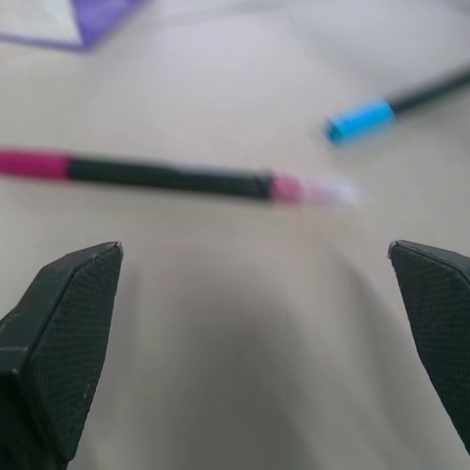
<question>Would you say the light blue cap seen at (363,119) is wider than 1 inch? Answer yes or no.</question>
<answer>no</answer>
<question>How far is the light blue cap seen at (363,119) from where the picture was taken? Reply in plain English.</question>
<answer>Approximately 6.8 inches.</answer>
